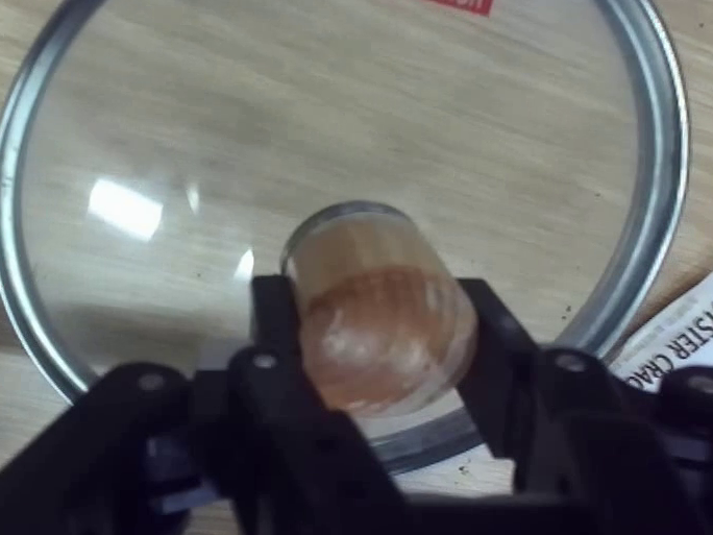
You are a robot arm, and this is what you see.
<question>Depth estimate for the spot at 433,370, please. Use a full sentence.</question>
<answer>The camera is separated from the spot at 433,370 by 15.6 centimetres.</answer>
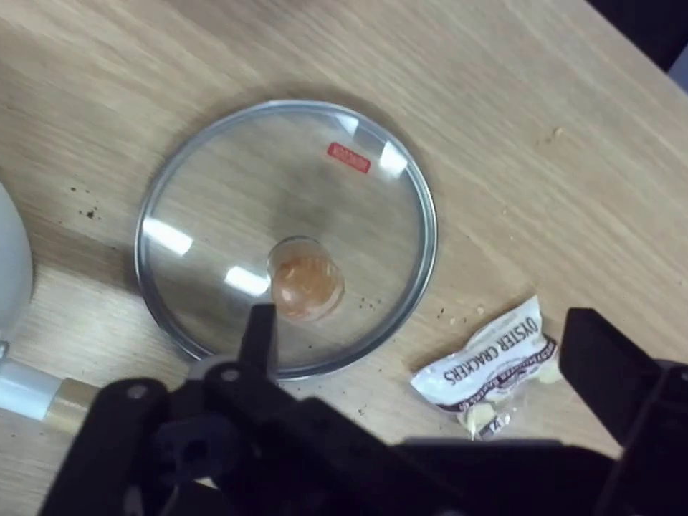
<question>Depth estimate for the table at 605,243, please. Use a full sentence.</question>
<answer>The camera is separated from the table at 605,243 by 36.0 centimetres.</answer>
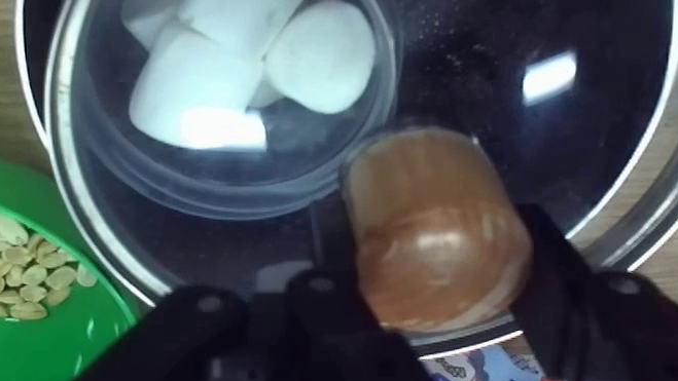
<question>Depth estimate for the spot at 186,189, please. Use a full sentence.</question>
<answer>The camera is separated from the spot at 186,189 by 20.4 centimetres.</answer>
